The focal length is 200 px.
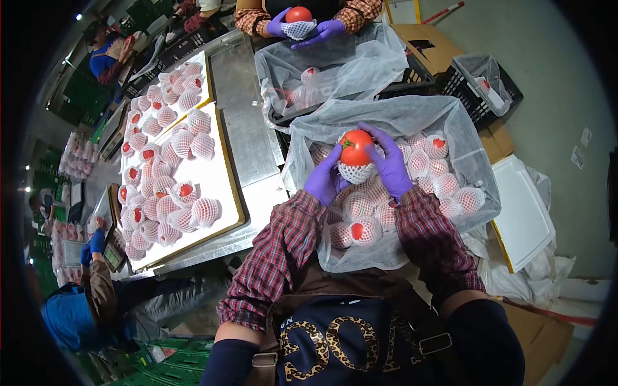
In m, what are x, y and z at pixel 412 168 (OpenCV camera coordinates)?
(0.287, -0.090, 0.574)

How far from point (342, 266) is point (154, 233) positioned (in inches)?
23.97

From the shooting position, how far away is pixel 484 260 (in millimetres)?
1110

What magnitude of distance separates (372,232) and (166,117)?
34.38 inches

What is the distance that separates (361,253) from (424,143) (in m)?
0.427

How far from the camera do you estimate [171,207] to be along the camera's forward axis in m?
0.482

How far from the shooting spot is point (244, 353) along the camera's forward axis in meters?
0.166

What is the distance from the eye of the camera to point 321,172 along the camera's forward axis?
0.348 meters

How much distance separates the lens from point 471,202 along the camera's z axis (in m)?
0.414

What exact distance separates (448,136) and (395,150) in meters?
0.299

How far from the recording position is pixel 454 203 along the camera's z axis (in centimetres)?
43.3

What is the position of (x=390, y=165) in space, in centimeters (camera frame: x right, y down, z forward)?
(11.8, -5.4, 32.2)

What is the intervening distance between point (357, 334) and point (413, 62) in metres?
0.689

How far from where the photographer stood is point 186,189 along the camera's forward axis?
48.1cm

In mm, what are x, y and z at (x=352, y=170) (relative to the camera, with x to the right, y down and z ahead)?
(55, -47, 353)

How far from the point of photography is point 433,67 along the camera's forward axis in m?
0.868

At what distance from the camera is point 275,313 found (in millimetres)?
240
